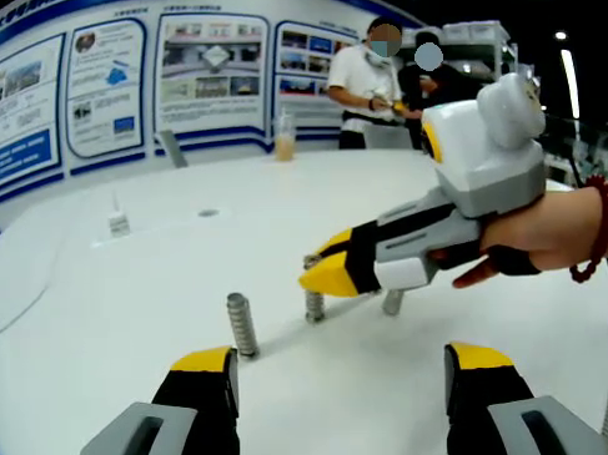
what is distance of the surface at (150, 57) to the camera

approx. 146 centimetres

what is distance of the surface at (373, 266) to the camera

approx. 16 centimetres

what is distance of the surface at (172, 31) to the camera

approx. 145 centimetres

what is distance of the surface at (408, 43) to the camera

approx. 206 centimetres

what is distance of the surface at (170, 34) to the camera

approx. 145 centimetres

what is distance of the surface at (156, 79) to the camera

approx. 157 centimetres

